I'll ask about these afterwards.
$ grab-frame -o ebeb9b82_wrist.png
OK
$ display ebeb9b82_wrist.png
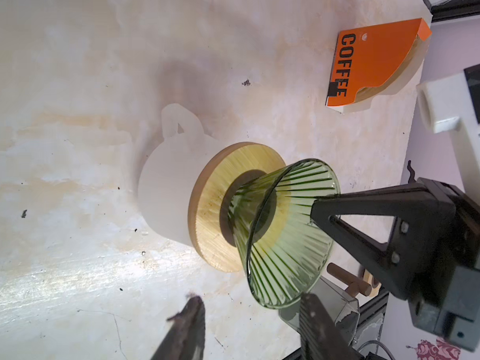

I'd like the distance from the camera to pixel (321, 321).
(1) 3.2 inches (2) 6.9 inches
1

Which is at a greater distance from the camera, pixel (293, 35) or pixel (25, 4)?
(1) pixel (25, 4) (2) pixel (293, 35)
2

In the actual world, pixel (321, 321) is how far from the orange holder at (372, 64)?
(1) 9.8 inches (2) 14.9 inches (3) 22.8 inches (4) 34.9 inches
2

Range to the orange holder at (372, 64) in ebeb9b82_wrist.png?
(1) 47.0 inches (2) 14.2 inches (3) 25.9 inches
2

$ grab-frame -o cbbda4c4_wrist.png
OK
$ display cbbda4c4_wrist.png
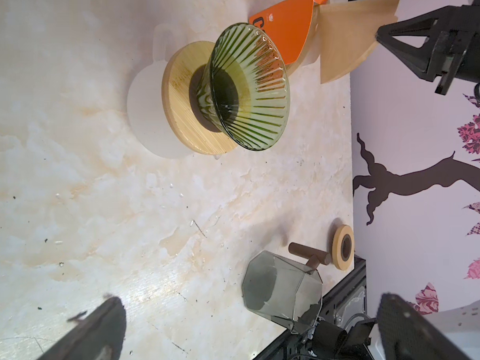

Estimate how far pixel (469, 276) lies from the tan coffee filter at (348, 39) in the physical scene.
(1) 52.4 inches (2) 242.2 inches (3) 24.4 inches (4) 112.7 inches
3

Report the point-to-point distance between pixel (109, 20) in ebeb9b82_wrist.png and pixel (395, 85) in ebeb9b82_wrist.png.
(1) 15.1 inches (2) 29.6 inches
1

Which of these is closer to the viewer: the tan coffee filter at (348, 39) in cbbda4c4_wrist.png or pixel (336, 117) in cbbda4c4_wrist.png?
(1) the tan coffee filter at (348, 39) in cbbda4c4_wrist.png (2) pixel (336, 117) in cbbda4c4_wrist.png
1

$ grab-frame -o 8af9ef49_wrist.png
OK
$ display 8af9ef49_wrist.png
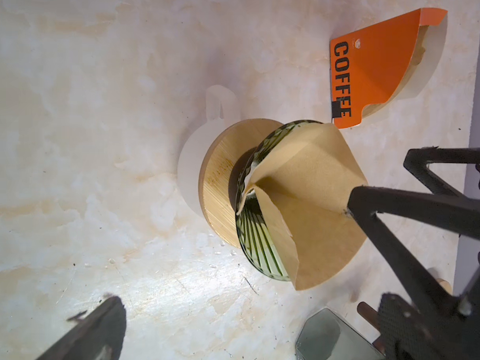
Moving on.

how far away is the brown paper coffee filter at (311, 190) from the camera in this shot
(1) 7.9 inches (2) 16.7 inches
1

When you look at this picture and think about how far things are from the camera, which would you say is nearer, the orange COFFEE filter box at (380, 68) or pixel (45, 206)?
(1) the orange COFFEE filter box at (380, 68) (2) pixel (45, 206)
2

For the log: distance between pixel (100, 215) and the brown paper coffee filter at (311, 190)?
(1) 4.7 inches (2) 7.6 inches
2

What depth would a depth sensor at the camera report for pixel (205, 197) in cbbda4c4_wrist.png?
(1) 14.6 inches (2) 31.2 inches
1

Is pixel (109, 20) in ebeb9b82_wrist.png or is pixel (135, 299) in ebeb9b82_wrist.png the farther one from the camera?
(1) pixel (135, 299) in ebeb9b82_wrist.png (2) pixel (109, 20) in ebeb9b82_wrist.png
1

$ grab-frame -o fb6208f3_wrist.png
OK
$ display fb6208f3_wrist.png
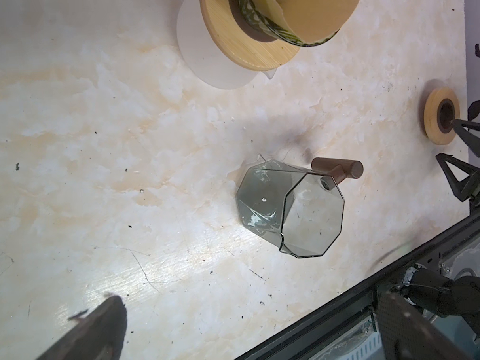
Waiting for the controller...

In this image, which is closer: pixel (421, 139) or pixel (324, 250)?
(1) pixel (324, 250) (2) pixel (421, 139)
1

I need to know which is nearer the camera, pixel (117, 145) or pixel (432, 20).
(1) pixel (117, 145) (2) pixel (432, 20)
1

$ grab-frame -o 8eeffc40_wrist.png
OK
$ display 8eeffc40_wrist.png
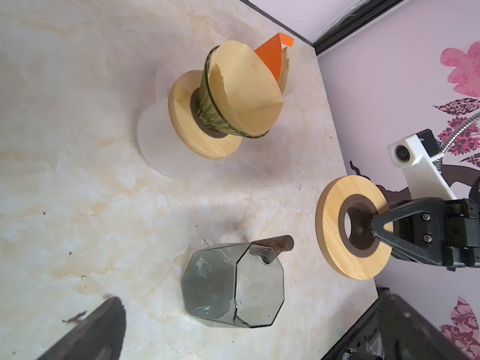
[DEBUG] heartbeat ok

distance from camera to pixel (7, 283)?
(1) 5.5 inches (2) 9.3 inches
2

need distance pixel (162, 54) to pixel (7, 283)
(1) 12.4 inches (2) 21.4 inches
1

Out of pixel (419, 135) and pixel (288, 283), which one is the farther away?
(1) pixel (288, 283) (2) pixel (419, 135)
1

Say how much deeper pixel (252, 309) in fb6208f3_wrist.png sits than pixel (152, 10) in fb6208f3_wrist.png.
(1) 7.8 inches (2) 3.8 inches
2

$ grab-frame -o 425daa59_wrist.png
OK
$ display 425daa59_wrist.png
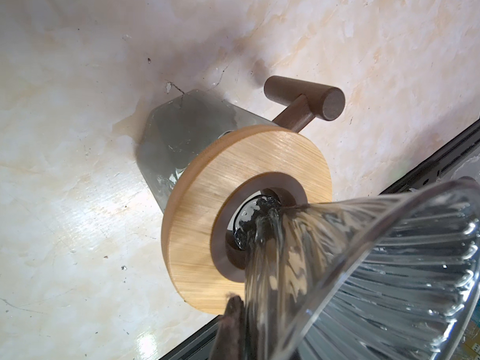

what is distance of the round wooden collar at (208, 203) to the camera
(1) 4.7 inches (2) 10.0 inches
1

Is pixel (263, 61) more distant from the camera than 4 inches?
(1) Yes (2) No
1

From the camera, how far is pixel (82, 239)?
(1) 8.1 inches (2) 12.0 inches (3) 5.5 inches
1

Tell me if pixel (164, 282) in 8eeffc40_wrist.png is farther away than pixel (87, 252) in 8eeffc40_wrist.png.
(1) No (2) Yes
2

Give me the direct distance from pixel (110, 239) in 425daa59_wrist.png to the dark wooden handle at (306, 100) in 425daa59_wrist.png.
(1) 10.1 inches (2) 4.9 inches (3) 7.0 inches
3

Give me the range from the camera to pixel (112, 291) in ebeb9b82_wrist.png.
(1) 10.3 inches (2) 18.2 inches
1

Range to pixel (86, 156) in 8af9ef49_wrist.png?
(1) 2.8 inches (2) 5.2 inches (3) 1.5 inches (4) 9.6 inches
4

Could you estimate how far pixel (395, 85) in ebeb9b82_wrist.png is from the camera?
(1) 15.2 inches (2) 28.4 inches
1

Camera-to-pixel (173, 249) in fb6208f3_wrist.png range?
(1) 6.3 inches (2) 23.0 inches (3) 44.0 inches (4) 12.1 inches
4

